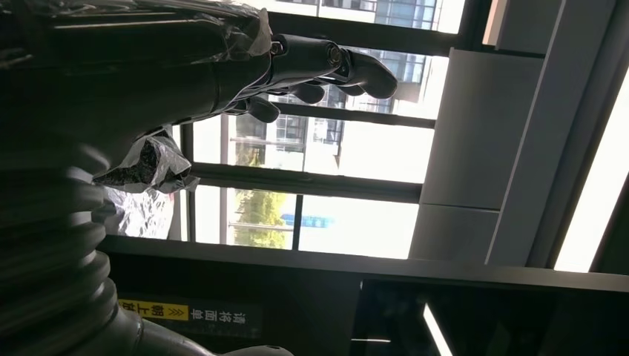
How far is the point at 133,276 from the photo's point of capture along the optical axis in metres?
0.320

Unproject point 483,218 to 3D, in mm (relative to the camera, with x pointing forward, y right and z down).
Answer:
(2184, 1157, 298)

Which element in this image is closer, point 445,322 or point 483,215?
point 445,322

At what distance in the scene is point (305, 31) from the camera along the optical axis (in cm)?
203.5

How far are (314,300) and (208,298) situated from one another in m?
0.109

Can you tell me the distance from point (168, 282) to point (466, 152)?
2.096 m

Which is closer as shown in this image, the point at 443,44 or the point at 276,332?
the point at 276,332

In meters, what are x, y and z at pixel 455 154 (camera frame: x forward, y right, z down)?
(2.078, 0.914, -0.134)

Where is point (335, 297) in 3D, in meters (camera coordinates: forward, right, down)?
(0.323, 0.020, 0.125)

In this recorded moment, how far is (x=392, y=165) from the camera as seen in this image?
2.289m

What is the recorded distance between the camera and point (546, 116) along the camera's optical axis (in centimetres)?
190.0

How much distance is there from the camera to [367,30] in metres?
2.003

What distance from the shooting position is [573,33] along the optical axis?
175.3 cm

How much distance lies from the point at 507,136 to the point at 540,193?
16.74 inches

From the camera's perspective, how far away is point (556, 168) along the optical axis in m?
1.986

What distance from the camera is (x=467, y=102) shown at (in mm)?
1986

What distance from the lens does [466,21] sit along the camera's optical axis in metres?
1.951

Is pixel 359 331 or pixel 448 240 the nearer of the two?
pixel 359 331

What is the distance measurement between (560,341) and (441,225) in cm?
200.0

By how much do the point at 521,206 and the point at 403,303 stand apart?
2.154 metres

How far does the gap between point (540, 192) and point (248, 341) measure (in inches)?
89.68
